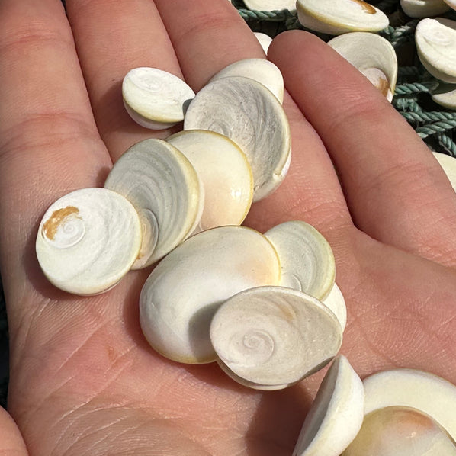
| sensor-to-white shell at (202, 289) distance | 17.1 centimetres. |
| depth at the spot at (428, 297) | 18.0 centimetres. |
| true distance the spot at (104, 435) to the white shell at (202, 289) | 2.5 centimetres. |
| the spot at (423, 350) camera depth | 17.6 centimetres. |
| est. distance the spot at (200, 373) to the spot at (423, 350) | 3.4 centimetres. |
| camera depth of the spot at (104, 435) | 16.4 centimetres. |
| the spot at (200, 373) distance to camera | 17.3 centimetres. |
